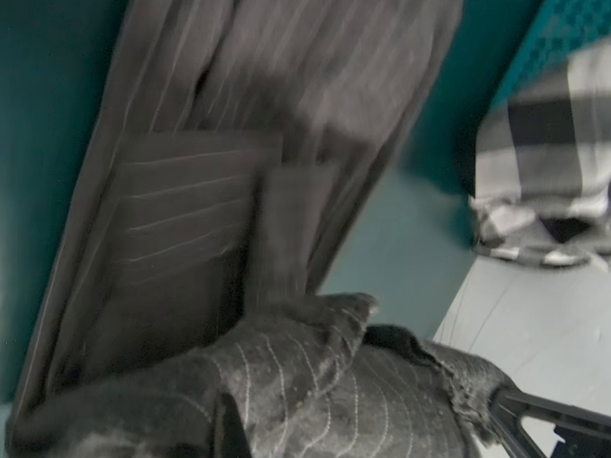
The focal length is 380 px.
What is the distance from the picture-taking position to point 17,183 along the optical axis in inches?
4.84

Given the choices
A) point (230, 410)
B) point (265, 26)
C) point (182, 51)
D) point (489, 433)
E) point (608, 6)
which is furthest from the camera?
point (608, 6)

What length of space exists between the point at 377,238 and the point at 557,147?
147 millimetres

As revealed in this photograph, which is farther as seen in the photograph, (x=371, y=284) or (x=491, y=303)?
(x=491, y=303)

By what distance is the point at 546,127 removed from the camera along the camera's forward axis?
1.169 ft

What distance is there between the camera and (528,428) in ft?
0.875

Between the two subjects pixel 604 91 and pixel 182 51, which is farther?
pixel 604 91

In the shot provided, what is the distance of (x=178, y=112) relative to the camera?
6.03 inches

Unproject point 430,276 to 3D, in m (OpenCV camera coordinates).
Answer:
(0.143, 0.052, 0.528)

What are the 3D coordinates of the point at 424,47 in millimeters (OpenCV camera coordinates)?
(69, -105, 257)

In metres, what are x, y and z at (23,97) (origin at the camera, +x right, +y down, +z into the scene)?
(-0.098, -0.043, 0.113)

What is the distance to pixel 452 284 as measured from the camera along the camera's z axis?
609 millimetres

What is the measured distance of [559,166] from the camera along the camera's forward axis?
0.362 meters

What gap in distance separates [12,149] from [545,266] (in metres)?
0.636

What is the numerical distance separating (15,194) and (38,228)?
17mm

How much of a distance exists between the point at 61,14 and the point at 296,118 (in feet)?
0.387

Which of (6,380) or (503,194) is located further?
(503,194)

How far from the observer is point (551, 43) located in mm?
400

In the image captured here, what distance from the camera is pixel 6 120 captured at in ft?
0.368

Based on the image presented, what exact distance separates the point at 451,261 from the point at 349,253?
0.861 feet

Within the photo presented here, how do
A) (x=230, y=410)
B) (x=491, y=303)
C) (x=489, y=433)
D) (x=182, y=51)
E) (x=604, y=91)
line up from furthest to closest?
(x=491, y=303), (x=604, y=91), (x=489, y=433), (x=182, y=51), (x=230, y=410)

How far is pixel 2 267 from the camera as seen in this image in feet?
0.429

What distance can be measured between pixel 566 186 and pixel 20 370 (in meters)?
0.405
